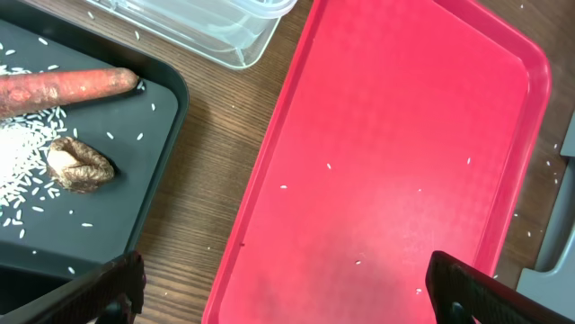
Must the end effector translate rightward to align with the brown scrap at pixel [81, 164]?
No.
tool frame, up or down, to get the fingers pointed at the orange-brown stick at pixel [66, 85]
It's up in the gripper's frame.
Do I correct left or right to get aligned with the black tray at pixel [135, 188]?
It's left for the black tray at pixel [135, 188].
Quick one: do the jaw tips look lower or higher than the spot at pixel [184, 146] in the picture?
The jaw tips are lower in the picture.
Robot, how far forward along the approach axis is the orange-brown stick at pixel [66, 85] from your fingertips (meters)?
About 0.128 m.
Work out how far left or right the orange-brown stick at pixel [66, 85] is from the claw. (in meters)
Maybe 0.149 m to the left.
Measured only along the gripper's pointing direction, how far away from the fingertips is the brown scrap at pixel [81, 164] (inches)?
4.0 in ahead.
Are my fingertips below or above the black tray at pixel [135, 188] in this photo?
The fingertips appear below the black tray at pixel [135, 188] in the photo.
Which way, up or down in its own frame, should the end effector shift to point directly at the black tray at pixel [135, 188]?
It's down in the gripper's frame.
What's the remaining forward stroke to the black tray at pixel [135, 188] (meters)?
Something like 0.128 m.
